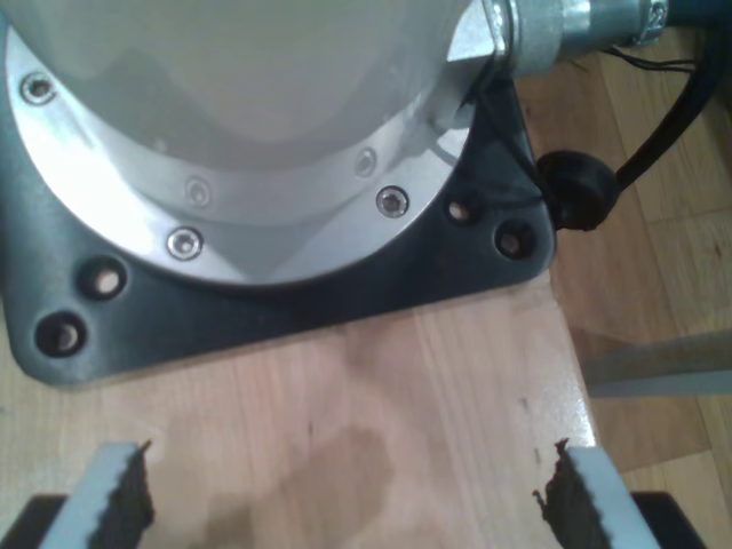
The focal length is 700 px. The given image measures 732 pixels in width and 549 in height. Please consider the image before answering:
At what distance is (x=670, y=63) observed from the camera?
1157 millimetres

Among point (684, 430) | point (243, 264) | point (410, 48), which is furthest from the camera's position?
point (684, 430)

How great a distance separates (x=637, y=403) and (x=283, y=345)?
0.94 meters

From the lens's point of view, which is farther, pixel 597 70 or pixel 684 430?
pixel 597 70

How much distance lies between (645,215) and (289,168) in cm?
106.2

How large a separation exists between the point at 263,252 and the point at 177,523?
0.07 meters

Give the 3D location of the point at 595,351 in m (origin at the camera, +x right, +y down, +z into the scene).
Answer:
(0.343, 0.108, 1.056)

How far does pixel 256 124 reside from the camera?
12.1 cm

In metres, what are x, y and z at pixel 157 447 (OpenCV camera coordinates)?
(-0.053, 0.043, 0.178)

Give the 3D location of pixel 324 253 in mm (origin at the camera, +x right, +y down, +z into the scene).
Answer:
(-11, -7, 177)

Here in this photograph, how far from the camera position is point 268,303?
183mm

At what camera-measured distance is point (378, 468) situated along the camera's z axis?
0.606 feet

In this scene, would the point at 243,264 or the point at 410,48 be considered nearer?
the point at 410,48

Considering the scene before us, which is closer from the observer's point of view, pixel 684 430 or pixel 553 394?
pixel 553 394

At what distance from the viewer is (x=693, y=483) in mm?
1004

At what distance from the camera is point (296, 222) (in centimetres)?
17.7

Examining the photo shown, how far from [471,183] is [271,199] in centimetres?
6.3

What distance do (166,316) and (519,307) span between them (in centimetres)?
9.6

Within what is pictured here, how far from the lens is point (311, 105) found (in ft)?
0.39

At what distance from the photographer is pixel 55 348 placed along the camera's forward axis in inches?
6.96

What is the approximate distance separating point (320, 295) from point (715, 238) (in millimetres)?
1084

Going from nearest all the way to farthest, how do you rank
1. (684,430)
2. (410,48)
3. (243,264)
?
(410,48) → (243,264) → (684,430)

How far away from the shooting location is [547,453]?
191mm
